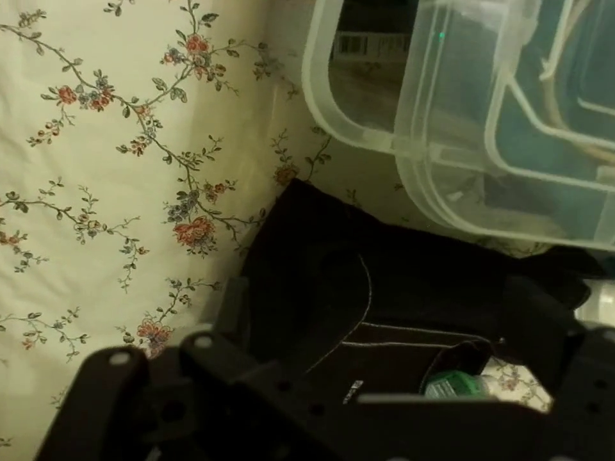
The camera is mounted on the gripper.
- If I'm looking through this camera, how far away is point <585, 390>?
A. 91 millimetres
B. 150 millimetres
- A. 91 millimetres
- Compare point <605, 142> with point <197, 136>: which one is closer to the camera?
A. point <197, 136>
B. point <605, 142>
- B. point <605, 142>
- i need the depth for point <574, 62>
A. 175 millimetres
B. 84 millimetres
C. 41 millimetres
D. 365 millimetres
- A. 175 millimetres
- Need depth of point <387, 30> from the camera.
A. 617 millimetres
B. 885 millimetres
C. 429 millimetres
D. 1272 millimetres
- C. 429 millimetres
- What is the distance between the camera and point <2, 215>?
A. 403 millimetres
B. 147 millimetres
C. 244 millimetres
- A. 403 millimetres
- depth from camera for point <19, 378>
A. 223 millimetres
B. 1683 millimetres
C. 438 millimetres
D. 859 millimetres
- C. 438 millimetres
